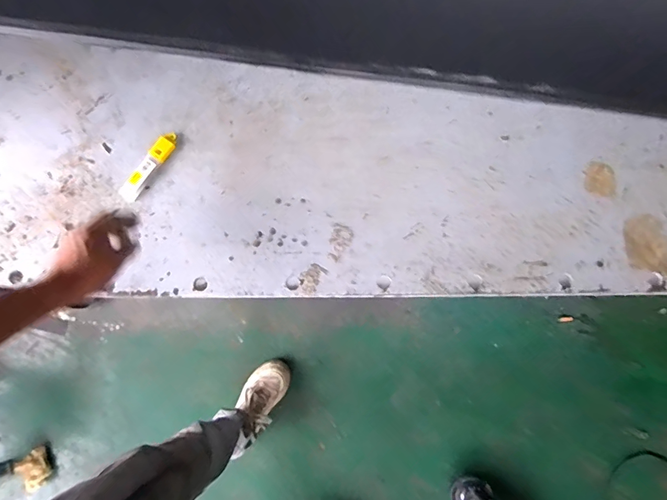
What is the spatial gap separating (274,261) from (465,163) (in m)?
0.36

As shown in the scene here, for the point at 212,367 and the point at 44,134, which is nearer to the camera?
the point at 44,134

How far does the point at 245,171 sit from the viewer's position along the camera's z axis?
693 mm

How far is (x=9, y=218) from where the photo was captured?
0.68 meters

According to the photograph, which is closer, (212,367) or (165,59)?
(165,59)

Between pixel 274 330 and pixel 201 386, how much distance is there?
273mm

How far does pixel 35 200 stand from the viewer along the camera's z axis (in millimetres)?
686

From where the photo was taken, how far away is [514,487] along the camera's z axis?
1092 mm

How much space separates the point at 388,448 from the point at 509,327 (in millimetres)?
459

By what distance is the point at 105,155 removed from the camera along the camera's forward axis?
692 millimetres

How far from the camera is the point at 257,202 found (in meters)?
0.68

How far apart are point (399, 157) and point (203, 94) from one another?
34.3 centimetres

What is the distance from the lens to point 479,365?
111.1cm

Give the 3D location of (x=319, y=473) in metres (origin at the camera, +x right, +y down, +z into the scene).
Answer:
(-0.038, 0.611, 1.141)

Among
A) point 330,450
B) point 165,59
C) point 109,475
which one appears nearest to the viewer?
point 109,475

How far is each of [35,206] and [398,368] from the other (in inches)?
35.76

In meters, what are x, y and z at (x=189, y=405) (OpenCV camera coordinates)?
(-0.421, 0.454, 1.219)

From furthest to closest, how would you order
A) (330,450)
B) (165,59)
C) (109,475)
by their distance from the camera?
(330,450) → (165,59) → (109,475)

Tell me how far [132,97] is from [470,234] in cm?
61.3

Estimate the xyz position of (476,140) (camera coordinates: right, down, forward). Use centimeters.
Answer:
(24.1, -18.4, 70.6)

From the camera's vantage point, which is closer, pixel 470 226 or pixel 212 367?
pixel 470 226

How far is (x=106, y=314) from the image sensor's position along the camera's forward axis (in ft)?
4.13

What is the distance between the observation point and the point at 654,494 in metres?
1.14
